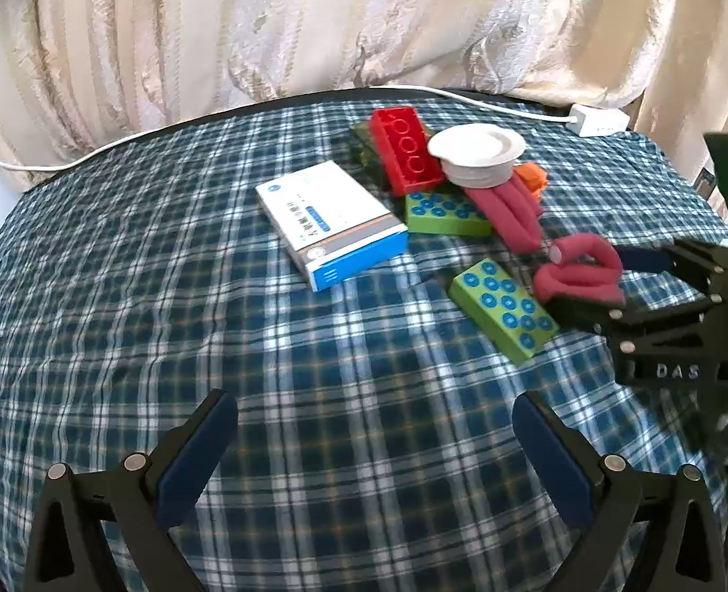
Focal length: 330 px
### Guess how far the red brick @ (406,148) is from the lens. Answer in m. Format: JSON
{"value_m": 0.215}

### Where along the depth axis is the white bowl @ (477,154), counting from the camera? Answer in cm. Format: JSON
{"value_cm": 18.9}

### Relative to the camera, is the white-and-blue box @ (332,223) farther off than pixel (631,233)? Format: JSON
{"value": false}

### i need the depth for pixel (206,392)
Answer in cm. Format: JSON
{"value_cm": 14.8}

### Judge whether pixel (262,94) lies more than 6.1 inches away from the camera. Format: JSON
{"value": true}

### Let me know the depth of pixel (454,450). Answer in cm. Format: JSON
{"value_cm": 13.2}

